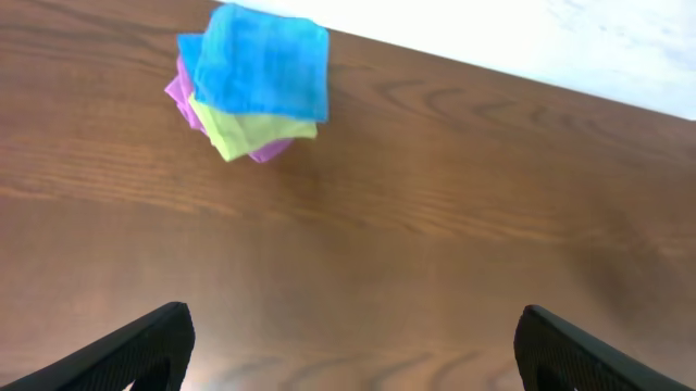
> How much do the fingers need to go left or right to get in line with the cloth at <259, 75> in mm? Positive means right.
-110
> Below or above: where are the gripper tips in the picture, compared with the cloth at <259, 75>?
below
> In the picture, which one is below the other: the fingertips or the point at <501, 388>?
the point at <501, 388>
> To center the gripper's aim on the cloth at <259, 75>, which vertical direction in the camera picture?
up
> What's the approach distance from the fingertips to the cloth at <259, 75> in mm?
372
